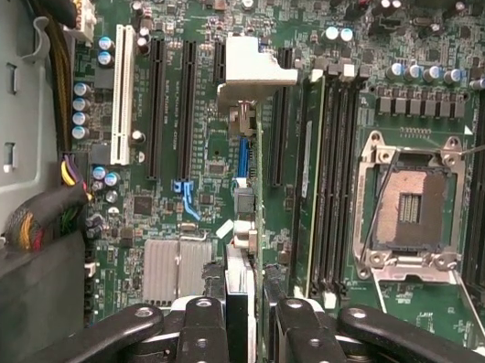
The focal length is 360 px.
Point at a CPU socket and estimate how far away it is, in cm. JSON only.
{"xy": [406, 233], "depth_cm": 24.7}
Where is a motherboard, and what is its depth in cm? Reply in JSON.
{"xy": [361, 178], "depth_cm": 24.4}
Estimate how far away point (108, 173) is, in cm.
23.4
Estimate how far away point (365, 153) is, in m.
0.244
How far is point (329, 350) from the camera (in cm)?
8.2
